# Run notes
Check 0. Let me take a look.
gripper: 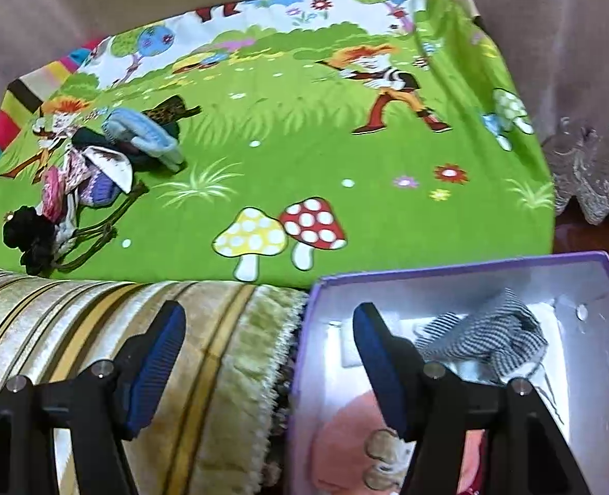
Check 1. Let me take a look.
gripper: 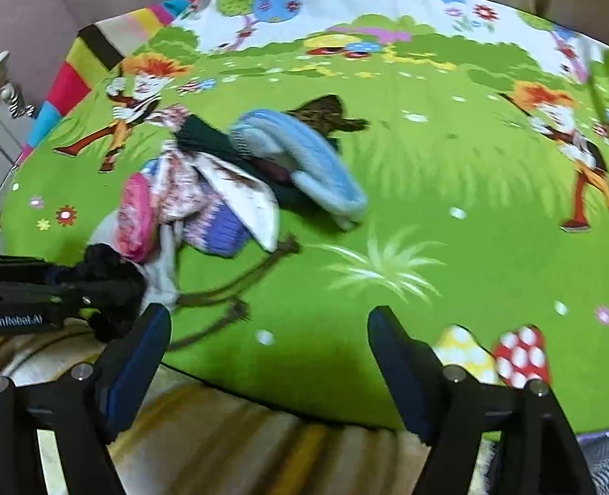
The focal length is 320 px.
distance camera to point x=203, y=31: 49.6 centimetres
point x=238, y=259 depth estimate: 24.5 centimetres
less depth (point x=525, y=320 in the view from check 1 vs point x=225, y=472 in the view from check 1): Point x=225, y=472 in the view from check 1
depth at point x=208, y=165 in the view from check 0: 33.5 centimetres
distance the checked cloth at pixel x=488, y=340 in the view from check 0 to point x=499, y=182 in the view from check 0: 15.3 centimetres
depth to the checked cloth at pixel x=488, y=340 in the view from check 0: 24.5 centimetres
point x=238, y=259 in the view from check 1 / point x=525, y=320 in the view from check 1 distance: 22.6 centimetres
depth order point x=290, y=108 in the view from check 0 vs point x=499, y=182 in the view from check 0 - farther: Point x=290, y=108 in the view from check 0
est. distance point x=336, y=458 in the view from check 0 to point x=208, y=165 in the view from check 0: 31.4 centimetres
